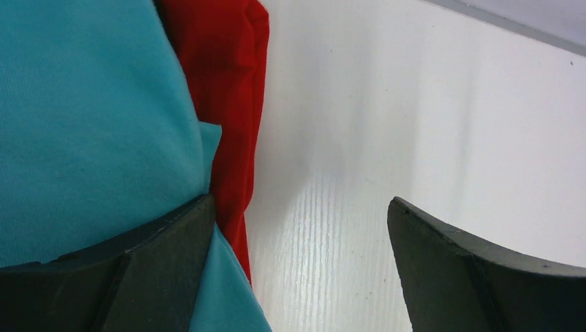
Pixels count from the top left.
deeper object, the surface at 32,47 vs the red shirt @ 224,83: The red shirt @ 224,83
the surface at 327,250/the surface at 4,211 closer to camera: The surface at 4,211
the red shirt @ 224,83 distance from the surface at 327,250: 125 mm
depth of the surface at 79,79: 101 mm
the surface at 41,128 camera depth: 95 mm
